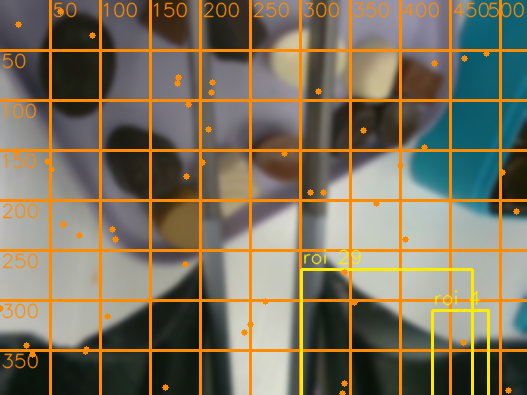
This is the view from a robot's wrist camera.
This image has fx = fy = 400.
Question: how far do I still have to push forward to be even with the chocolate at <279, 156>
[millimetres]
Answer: Approx. 65 millimetres.

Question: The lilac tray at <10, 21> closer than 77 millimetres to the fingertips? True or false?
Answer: False.

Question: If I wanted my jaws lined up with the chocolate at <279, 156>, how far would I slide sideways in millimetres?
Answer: 7 millimetres right.

